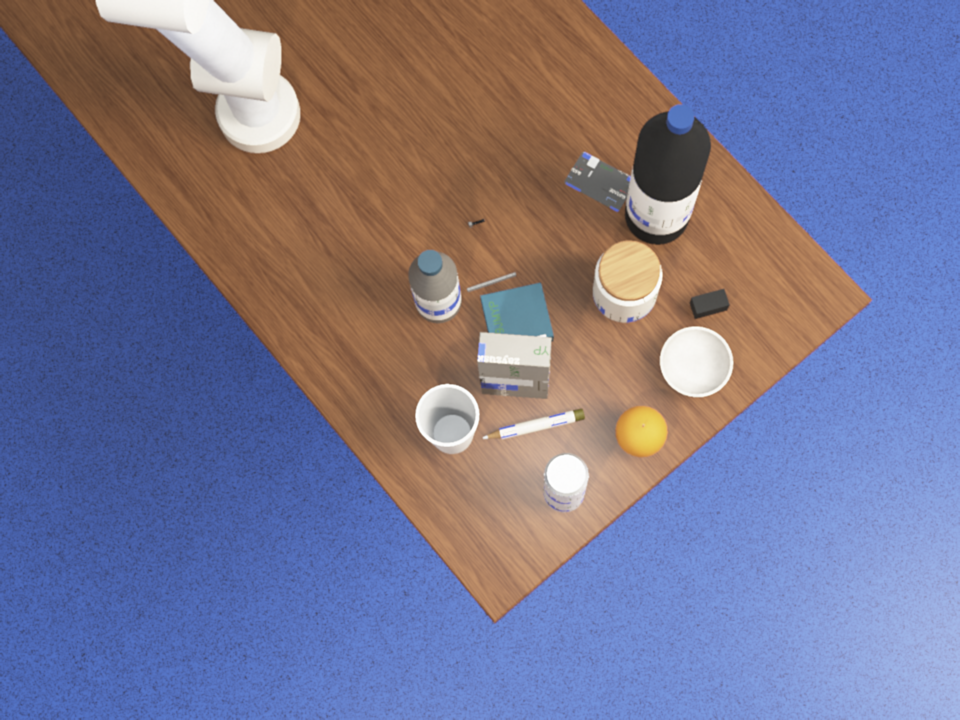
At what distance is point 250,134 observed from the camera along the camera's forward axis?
6.232ft

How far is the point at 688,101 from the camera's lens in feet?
9.017

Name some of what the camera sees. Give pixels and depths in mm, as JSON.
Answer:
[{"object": "box", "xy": [514, 365], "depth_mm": 1670}]

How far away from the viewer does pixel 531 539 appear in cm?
177.7

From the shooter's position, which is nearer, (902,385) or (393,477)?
(393,477)

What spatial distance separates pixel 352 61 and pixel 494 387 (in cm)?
52.9

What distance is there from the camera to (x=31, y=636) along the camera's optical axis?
99.24 inches

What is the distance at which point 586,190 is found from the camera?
1.897m

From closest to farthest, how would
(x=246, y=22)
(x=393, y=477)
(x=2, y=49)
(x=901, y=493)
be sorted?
(x=393, y=477)
(x=246, y=22)
(x=901, y=493)
(x=2, y=49)

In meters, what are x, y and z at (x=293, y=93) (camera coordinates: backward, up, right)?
(-1.915, 0.368, -0.258)

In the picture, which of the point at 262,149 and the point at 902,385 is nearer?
the point at 262,149

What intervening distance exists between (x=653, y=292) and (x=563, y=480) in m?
0.283

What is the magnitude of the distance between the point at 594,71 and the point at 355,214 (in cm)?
39.2

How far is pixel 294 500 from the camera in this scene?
2569 millimetres

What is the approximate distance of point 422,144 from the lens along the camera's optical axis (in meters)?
1.925

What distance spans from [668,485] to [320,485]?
644 mm

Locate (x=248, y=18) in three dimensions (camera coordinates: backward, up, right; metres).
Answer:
(-1.985, 0.489, -0.332)

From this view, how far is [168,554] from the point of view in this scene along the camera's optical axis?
2551 millimetres
